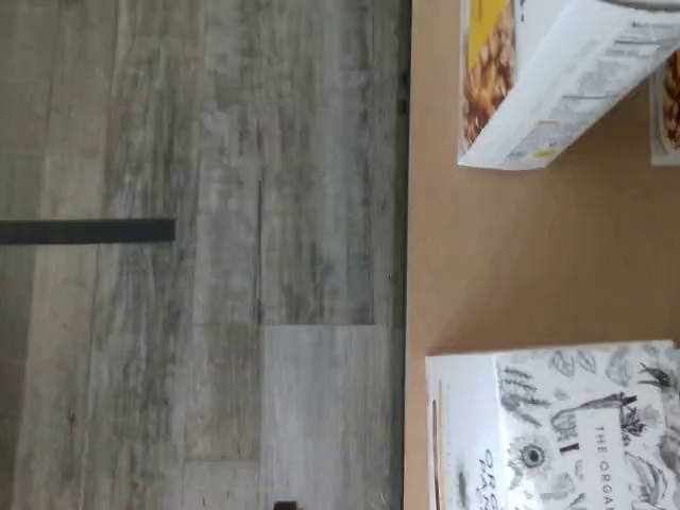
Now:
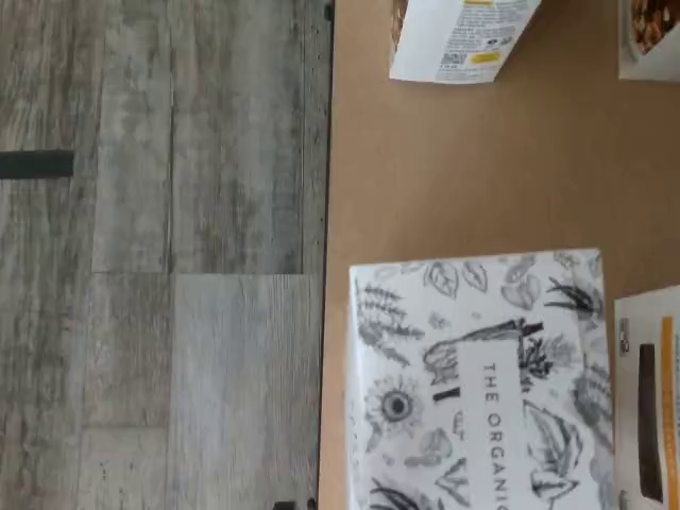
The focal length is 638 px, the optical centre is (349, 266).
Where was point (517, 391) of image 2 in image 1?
[620, 445]
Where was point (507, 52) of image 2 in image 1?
[561, 150]
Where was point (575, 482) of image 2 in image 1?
[662, 509]
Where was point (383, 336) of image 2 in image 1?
[519, 405]
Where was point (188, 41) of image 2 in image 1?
[273, 124]
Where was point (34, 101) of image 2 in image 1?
[140, 175]
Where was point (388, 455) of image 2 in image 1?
[527, 491]
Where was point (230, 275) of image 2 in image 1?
[310, 326]
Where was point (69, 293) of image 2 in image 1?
[173, 343]
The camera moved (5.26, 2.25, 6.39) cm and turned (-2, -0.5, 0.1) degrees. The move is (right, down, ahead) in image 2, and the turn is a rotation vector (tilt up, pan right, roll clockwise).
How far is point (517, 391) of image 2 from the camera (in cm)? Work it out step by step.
Match in image 1: (620, 445)
Lens distortion: small
Without the rotation = (620, 445) rotated by (2, 0.5, -0.1) degrees = (624, 421)
Shift in x = 624 - 517 = 107 px
Pixels from centre = 624 - 349 = 275 px
Depth = (focal length * move right - pixels from centre * move ahead) / shift = (638 * 5.26 - 275 * 6.39) / 107 = (3355.88 - 1757.25) / 107 = 1598.63 / 107 = 14.9 cm
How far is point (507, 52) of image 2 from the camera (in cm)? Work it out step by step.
Match in image 1: (561, 150)
Lens distortion: small
Without the rotation = (561, 150) rotated by (2, 0.5, -0.1) degrees = (568, 126)
Shift in y = 126 - 52 = 74 px
Pixels from centre = 126 - 266 = -140 px
Depth = (focal length * move down - pixels from centre * move ahead) / shift = (638 * 2.25 - (-140) * 6.39) / 74 = (1435.5 - (-894.6)) / 74 = 2330.1 / 74 = 31.5 cm
